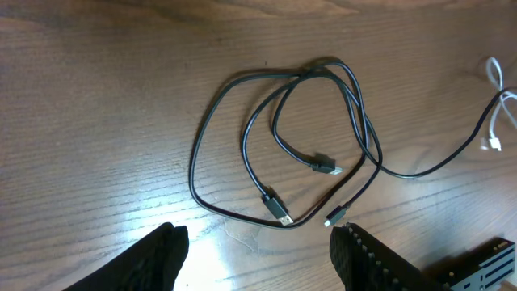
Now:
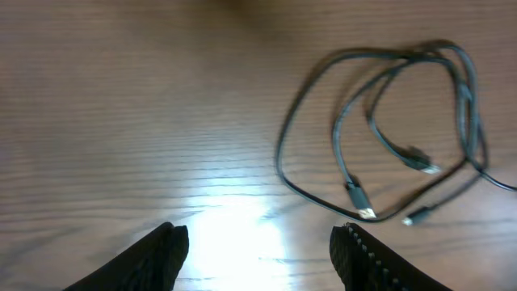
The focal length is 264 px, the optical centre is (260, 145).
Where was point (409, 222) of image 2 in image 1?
[327, 223]
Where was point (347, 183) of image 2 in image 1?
[263, 195]
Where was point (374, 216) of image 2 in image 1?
[292, 221]
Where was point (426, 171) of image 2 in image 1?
[332, 173]
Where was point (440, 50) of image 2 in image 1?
[326, 66]
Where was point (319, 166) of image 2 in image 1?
[234, 183]
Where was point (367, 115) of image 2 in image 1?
[272, 130]
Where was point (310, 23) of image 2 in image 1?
[205, 50]
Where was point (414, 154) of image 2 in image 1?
[319, 160]
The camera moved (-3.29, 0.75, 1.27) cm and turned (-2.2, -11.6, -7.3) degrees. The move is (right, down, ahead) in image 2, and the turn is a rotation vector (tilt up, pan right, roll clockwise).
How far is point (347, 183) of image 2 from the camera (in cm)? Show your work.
In image 1: (263, 195)
Lens distortion: small
Corrected for the turn = (263, 195) rotated by (2.2, 11.6, 7.3) degrees = (311, 189)
Parallax in x = 311 − 347 = -36 px
Pixels from centre = 311 − 260 = 51 px
Depth = (focal length × move right − pixels from centre × move ahead) / parallax = (264 × (-3.29) − 51 × 1.27) / (-36) = (-868.56 − 64.77) / (-36) = -933.33 / (-36) = 25.9 cm
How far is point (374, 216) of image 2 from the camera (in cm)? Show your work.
In image 1: (292, 221)
Lens distortion: small
Corrected for the turn = (292, 221) rotated by (2.2, 11.6, 7.3) degrees = (338, 220)
Parallax in x = 338 − 374 = -36 px
Pixels from centre = 338 − 260 = 78 px
Depth = (focal length × move right − pixels from centre × move ahead) / parallax = (264 × (-3.29) − 78 × 1.27) / (-36) = (-868.56 − 99.06) / (-36) = -967.62 / (-36) = 26.9 cm
